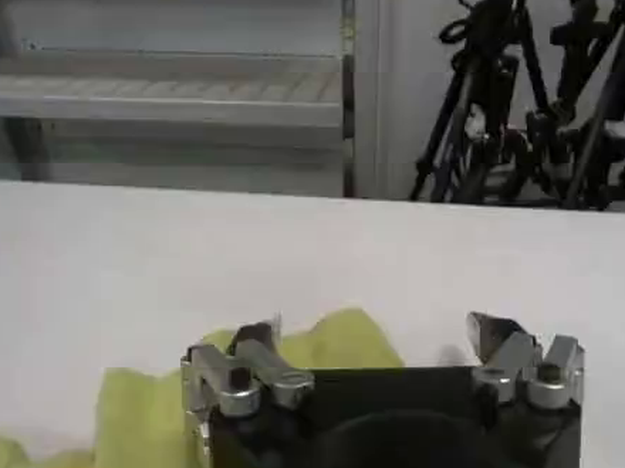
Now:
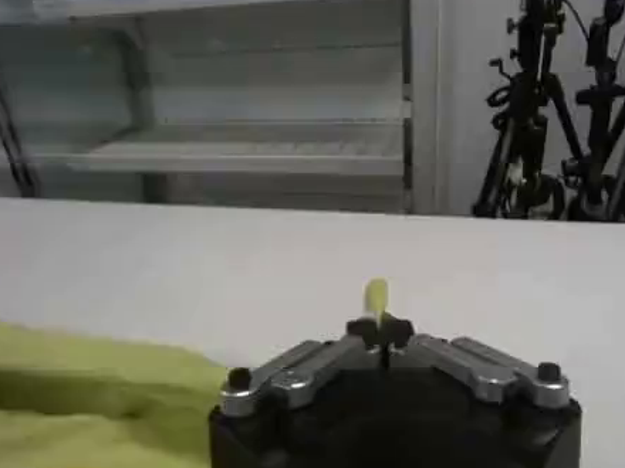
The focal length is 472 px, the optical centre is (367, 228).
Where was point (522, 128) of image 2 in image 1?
[486, 71]
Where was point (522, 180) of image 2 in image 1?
[484, 136]
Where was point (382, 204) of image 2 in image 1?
[315, 159]
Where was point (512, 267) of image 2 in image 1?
[536, 295]
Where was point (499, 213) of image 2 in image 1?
[453, 177]
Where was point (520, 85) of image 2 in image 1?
[485, 17]
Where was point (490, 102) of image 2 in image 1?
[443, 39]
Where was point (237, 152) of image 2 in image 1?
[126, 92]
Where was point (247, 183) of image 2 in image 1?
[148, 131]
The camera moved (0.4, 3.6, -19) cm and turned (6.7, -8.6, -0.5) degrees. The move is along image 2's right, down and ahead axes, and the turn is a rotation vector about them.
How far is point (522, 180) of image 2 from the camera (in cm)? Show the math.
Same point in image 1: (484, 136)
Lens distortion: small
With the camera's turn undone = (484, 136) rotated by (-6.7, 8.6, 0.5) degrees = (561, 191)
Parallax in x = 561 − 522 = 39 px
Pixels from centre = 561 − 367 = 194 px
Depth = (focal length × move right − pixels from centre × move ahead) ÷ parallax = (472 × 0.4 − 194 × (-19)) ÷ 39 = (188.8 − (-3686)) ÷ 39 = 3874.8 ÷ 39 = 99.4 cm
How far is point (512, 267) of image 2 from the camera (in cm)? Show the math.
Same point in image 1: (536, 295)
Lens distortion: small
With the camera's turn undone = (536, 295) rotated by (-6.7, 8.6, 0.5) degrees = (626, 361)
Parallax in x = 626 − 512 = 114 px
Pixels from centre = 626 − 367 = 259 px
Depth = (focal length × move right − pixels from centre × move ahead) ÷ parallax = (472 × 0.4 − 259 × (-19)) ÷ 114 = (188.8 − (-4921)) ÷ 114 = 5109.8 ÷ 114 = 44.8 cm
